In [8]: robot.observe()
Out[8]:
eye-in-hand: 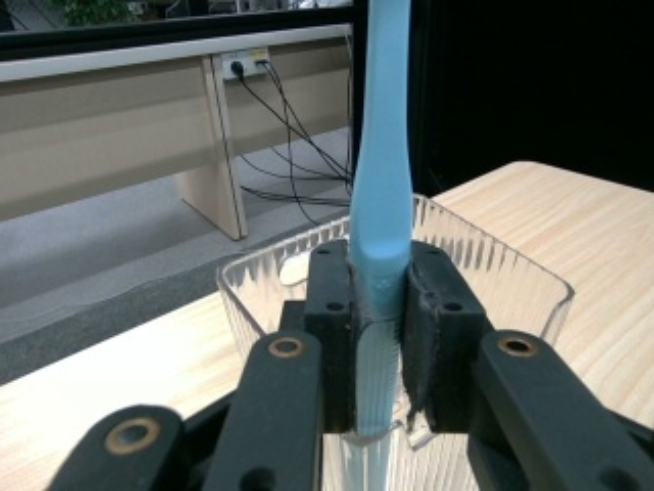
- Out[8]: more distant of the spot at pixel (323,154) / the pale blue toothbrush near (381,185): the spot at pixel (323,154)
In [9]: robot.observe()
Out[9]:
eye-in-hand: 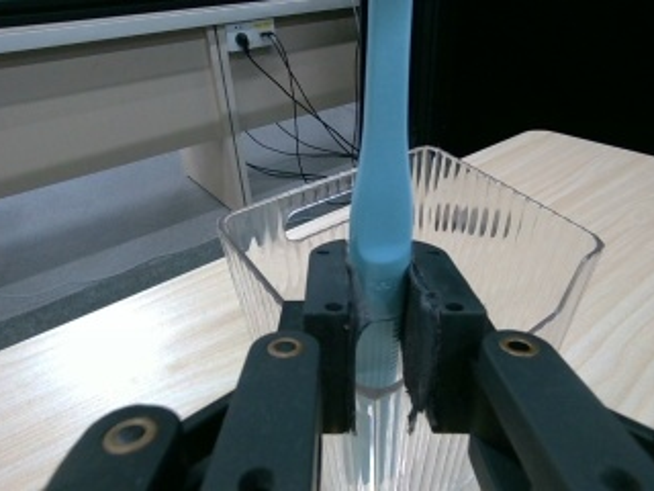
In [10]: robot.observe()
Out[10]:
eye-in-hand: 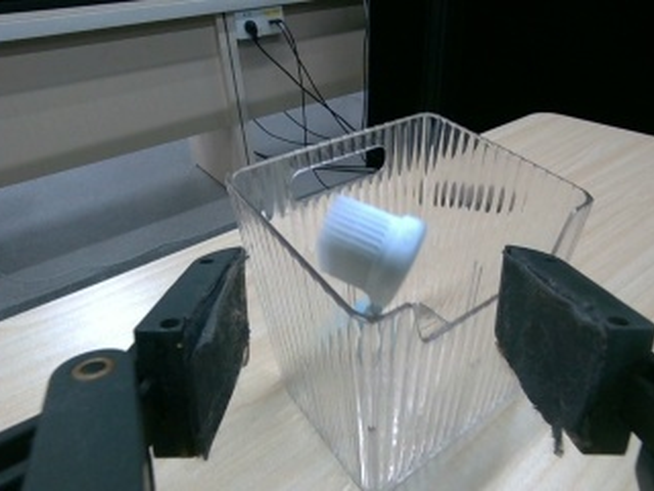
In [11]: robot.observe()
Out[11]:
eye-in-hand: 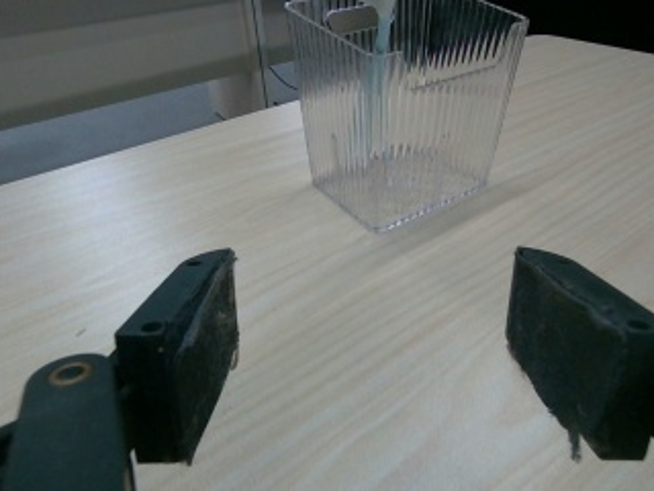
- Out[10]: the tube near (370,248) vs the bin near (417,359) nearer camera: the tube
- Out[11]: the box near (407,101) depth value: 0.221 m
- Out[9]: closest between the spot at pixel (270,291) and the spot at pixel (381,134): the spot at pixel (381,134)
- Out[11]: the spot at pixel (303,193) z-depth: 0.311 m
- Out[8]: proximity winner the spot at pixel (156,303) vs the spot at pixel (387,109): the spot at pixel (387,109)
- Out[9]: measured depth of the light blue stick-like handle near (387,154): 0.084 m
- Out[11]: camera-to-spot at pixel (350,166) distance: 0.261 m
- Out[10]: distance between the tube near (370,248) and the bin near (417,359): 0.075 m
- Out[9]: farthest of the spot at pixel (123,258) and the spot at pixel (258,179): the spot at pixel (258,179)
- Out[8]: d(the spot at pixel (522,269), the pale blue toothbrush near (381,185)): 0.118 m
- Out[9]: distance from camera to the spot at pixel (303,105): 1.641 m
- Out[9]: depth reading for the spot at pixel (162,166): 2.230 m
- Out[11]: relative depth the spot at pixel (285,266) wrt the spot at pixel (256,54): -1.327 m
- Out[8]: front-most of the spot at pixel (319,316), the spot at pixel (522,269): the spot at pixel (319,316)
